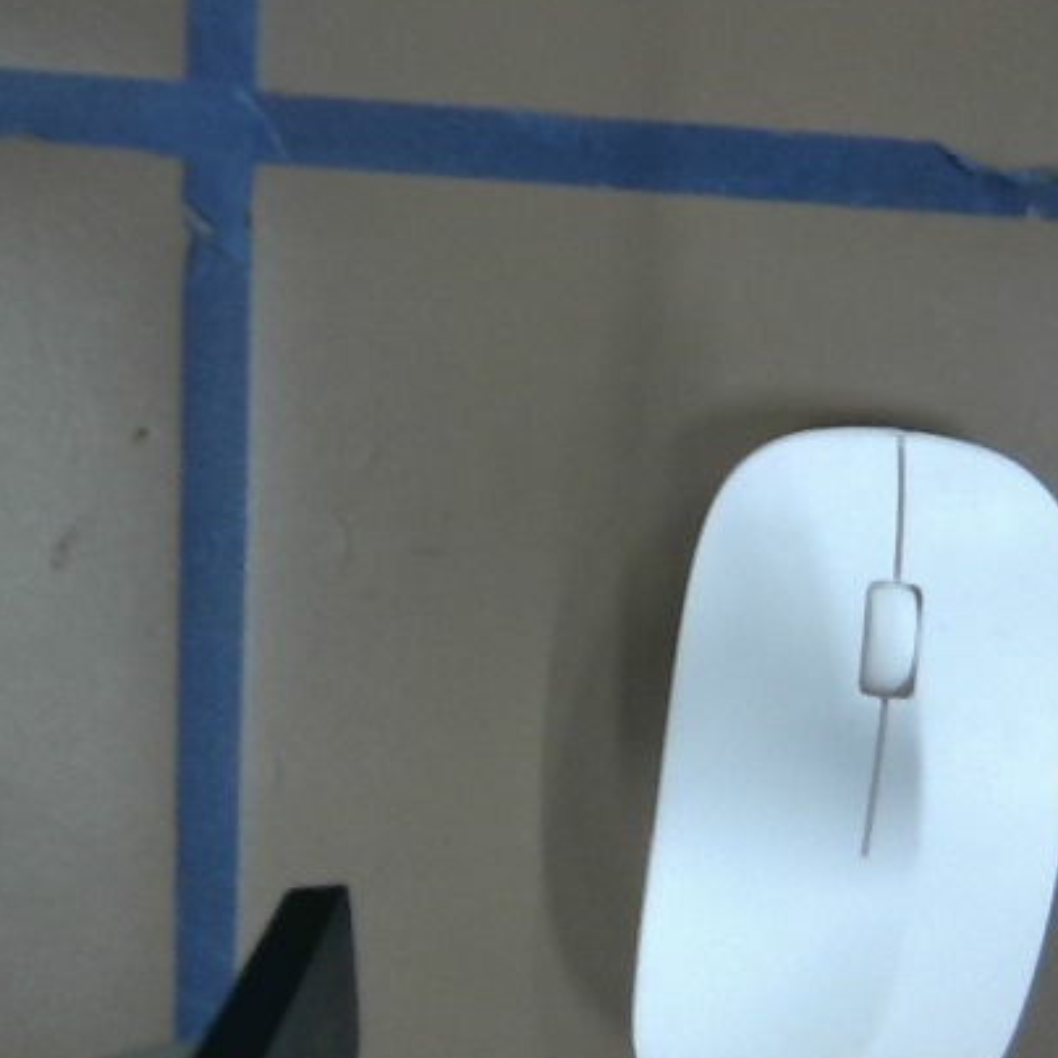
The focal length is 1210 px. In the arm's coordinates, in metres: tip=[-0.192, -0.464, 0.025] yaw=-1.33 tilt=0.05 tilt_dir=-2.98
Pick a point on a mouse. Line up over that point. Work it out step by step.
Mouse: pixel (873, 758)
Spot straight below the gripper: (710, 853)
Offset right in the image ≈ 0.024 m
Offset up in the image ≈ 0.015 m
Image right, in the arm's axes = (cos(yaw), sin(yaw)) = (cos(-1.33), sin(-1.33)) = (0.238, -0.971)
Image up, in the arm's axes = (-sin(yaw), cos(yaw)) = (0.971, 0.238)
Move = offset right × image right + offset up × image up = 0.024 × (0.238, -0.971) + 0.015 × (0.971, 0.238) = (0.020, -0.020) m
Target = tip + move = (-0.192, -0.464) + (0.020, -0.020) = (-0.172, -0.484) m
Distance to move = √(0.020² + (-0.020)²) = 0.028 m
Lined up before moving (within 0.02 m)? 0.028 ≥ 0.02, so no
